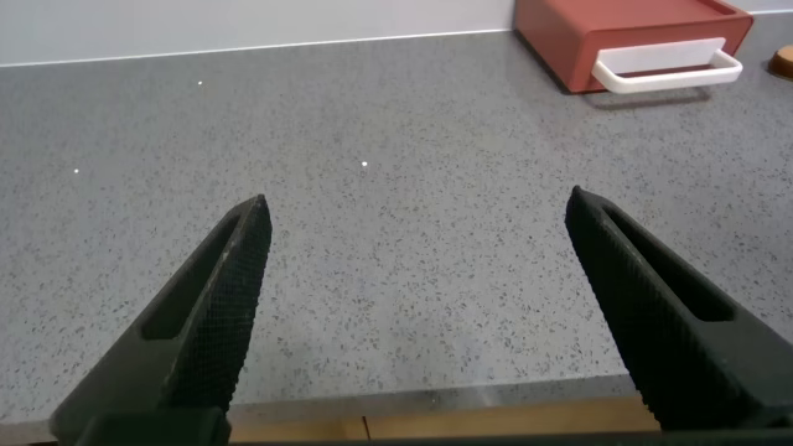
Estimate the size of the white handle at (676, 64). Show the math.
Actual size: about 15.6 cm
Opposite edges: (592, 73), (735, 59)
Apparent size = sqrt((735 - 592)^2 + (73 - 59)^2) = 144 px
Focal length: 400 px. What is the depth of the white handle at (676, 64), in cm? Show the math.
Distance from the camera = focal length * actual size / apparent size = 400 * 15.6 / 144 = 43.3 cm
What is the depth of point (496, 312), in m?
0.29
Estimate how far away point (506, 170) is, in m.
0.40
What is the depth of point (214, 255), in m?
0.09
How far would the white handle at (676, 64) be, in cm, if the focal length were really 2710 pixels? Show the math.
Distance from the camera = focal length * actual size / apparent size = 2710 * 15.6 / 144 = 293.6 cm
